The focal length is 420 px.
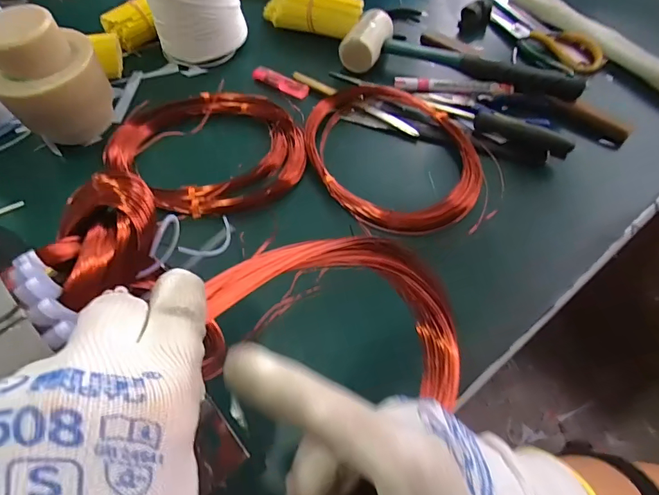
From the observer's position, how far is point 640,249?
36.04 inches

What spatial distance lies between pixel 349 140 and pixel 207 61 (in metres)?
0.244

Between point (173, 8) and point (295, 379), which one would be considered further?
point (173, 8)

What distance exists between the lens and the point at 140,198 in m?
0.258

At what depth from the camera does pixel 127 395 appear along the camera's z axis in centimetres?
11.3

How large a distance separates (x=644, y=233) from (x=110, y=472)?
3.453 ft

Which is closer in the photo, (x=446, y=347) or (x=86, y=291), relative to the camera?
(x=86, y=291)

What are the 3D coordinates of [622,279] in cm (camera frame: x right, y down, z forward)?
(70.8, 7.8, 101.1)

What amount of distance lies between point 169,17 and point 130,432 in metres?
0.572

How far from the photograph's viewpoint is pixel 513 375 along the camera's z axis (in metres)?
1.077

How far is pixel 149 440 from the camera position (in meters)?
0.110

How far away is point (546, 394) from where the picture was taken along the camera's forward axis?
105.6 cm

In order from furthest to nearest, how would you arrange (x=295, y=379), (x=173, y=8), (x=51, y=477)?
(x=173, y=8) > (x=295, y=379) > (x=51, y=477)

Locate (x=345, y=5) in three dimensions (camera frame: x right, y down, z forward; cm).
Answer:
(2.2, -31.9, 55.1)

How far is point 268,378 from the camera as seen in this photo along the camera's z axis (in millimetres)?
138

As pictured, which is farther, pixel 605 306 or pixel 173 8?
pixel 605 306

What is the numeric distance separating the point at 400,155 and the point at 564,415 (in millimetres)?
909

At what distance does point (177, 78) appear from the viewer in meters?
0.577

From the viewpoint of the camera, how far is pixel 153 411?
0.113m

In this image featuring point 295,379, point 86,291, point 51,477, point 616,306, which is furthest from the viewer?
point 616,306

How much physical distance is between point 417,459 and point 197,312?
96 mm

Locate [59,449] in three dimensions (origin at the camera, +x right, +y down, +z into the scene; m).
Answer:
(-0.067, 0.050, 0.104)

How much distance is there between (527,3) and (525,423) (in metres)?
0.917
